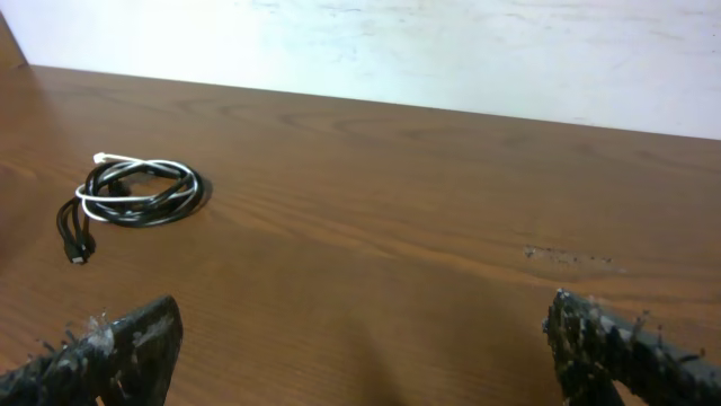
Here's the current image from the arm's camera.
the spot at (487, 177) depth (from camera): 41.6 cm.
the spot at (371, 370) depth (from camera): 23.7 cm.
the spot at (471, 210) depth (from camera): 36.9 cm.
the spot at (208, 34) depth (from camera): 63.3 cm.
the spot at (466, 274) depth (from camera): 30.2 cm.
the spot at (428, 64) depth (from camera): 54.2 cm.
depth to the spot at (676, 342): 24.8 cm.
